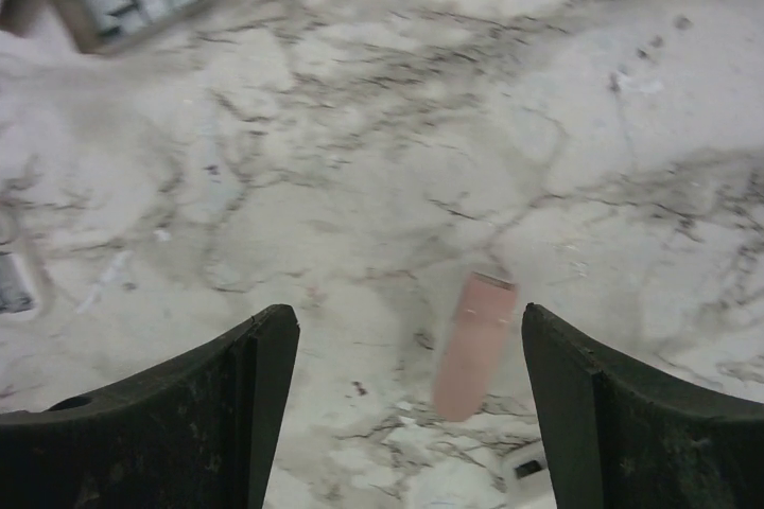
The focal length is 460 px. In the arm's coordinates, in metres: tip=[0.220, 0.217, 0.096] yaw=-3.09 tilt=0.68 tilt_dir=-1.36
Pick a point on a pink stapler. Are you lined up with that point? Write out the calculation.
Pink stapler: at (469, 352)
Going straight down, the gripper lands at: (434, 261)
Gap right in the image ≈ 0.018 m
Gap up in the image ≈ -0.037 m
Image right, in the arm's axes = (cos(yaw), sin(yaw)) = (cos(-3.09), sin(-3.09)) = (-0.999, -0.052)
Image up, in the arm's axes = (-sin(yaw), cos(yaw)) = (0.052, -0.999)
Move = gap right * image right + gap up * image up = 0.018 * (-0.999, -0.052) + (-0.037) * (0.052, -0.999) = (-0.020, 0.036) m
Goal = tip + move = (0.220, 0.217) + (-0.020, 0.036) = (0.200, 0.253) m
Length of the move = sqrt((-0.020)^2 + 0.036^2) = 0.041 m
Lined up (within 0.02 m)? 0.041 >= 0.02, so no
